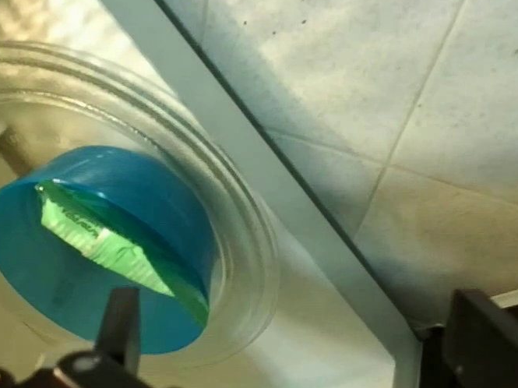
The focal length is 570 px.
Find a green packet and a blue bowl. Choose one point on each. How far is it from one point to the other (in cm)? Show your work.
Green packet: pixel (96, 228), depth ≈ 24.2 cm
Blue bowl: pixel (128, 184), depth ≈ 25.2 cm
Difference in the image plane ≈ 2.3 cm
Depth difference = 25.2 − 24.2 = 1.0 cm
Total distance = √(difference in the image plane² + depth difference²) = √(2.3² + 1.0²) = 2.5 cm
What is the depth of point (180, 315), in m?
0.277
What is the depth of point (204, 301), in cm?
24.8
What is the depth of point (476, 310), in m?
0.143
